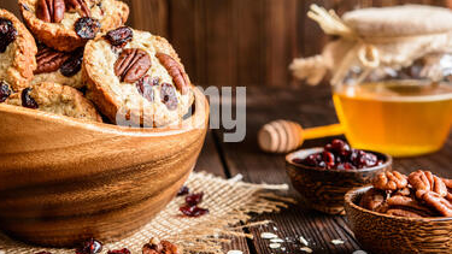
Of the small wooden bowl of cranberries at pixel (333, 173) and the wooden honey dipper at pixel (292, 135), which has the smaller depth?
The small wooden bowl of cranberries
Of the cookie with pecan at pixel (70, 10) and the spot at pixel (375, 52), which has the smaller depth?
The cookie with pecan at pixel (70, 10)
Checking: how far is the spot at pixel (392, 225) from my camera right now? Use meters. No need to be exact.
Roughly 0.57m
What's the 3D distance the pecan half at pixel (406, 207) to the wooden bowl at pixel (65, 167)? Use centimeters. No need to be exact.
Roughly 22cm
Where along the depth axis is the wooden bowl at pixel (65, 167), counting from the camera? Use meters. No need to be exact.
Roughly 0.59m
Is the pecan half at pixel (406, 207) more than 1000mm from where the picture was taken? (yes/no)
No
